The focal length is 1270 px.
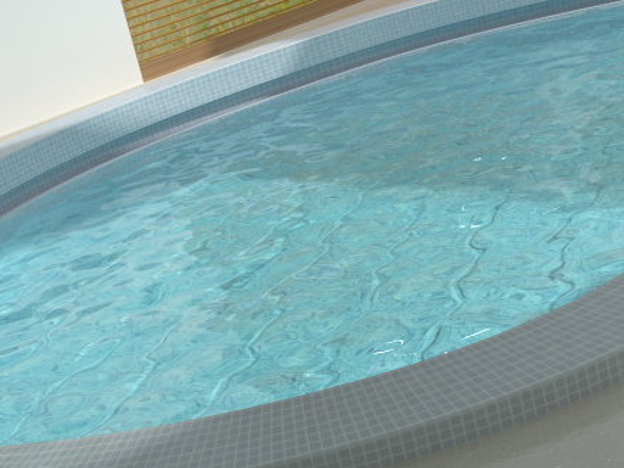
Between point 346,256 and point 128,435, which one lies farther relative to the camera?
point 346,256

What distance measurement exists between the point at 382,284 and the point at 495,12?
17.4 ft

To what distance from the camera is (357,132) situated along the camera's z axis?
7573 millimetres

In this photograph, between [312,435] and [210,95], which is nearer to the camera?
[312,435]

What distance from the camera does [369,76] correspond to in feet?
30.2

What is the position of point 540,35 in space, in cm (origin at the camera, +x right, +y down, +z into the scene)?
(165, -144, 917)

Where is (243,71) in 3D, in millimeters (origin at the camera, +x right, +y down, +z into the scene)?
(-496, -1174, 9139)

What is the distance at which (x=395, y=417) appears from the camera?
10.0ft

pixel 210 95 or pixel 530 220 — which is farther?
pixel 210 95

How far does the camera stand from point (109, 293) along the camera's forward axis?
224 inches

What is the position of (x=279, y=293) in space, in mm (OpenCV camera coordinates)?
(-134, 240, 5157)

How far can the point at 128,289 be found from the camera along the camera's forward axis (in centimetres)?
569

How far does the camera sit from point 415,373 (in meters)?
3.27

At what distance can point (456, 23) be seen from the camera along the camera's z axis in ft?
32.4

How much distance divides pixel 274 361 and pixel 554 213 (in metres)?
1.50

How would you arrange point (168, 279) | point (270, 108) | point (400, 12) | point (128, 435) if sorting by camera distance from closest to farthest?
1. point (128, 435)
2. point (168, 279)
3. point (270, 108)
4. point (400, 12)

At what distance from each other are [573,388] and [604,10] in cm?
690

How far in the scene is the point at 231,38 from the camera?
1034 centimetres

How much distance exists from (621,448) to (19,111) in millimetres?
6777

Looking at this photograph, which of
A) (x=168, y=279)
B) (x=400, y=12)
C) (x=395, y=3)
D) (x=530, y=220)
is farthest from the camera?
(x=395, y=3)

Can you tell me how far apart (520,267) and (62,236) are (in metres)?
3.01

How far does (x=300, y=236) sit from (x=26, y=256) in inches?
65.6

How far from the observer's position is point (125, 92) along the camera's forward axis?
9.46 meters
